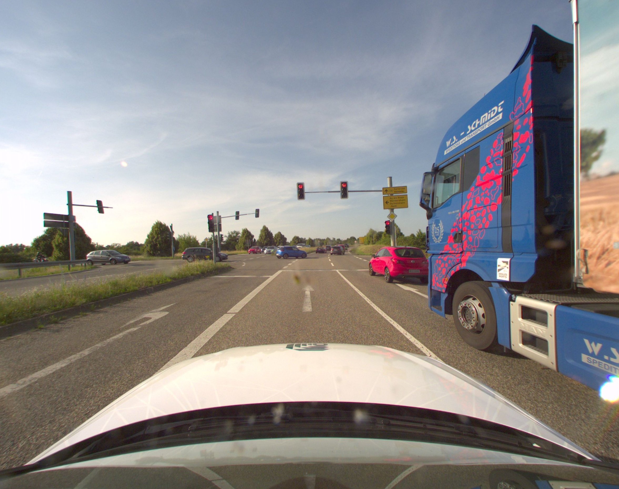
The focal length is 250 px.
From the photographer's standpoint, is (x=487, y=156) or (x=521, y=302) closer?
(x=521, y=302)

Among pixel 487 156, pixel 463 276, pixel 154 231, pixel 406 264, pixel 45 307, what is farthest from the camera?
pixel 154 231

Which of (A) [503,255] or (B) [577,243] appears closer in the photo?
(B) [577,243]

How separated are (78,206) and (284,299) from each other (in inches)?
1136

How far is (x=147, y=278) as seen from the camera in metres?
9.66

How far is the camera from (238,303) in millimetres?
6798

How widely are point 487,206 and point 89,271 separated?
22.1 metres

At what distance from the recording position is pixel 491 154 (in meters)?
3.43

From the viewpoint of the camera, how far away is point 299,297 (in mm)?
7532

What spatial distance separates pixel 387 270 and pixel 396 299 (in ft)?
10.6

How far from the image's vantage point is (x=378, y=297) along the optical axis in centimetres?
745

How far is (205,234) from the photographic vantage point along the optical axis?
42.5 meters

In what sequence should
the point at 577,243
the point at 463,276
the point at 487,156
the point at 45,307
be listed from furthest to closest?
the point at 45,307 > the point at 463,276 > the point at 487,156 > the point at 577,243

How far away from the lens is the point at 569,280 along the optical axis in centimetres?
234

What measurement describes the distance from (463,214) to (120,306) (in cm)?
811

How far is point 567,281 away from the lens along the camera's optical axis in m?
2.37

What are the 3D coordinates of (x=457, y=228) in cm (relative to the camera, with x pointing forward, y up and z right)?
(413, 25, 235)

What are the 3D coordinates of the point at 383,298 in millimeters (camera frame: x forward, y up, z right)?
(7315, -1530, 2114)

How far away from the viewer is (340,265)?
19733mm

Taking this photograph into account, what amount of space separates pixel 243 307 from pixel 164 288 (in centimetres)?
465

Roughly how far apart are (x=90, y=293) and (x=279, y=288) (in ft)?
17.7

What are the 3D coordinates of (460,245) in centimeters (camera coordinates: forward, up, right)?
(408, -2, 238)

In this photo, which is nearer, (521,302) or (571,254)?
(571,254)
